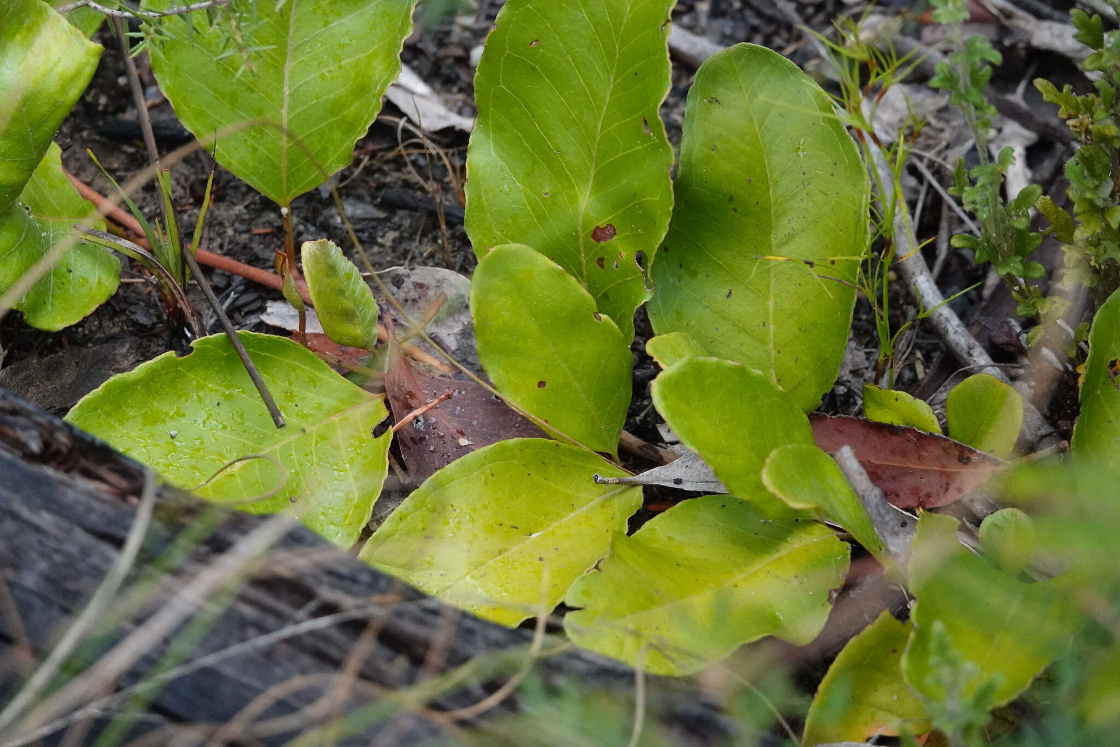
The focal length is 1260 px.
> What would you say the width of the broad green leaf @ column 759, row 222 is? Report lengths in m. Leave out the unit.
0.052
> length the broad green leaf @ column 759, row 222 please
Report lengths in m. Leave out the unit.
0.095
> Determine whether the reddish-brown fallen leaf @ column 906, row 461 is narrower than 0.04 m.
yes
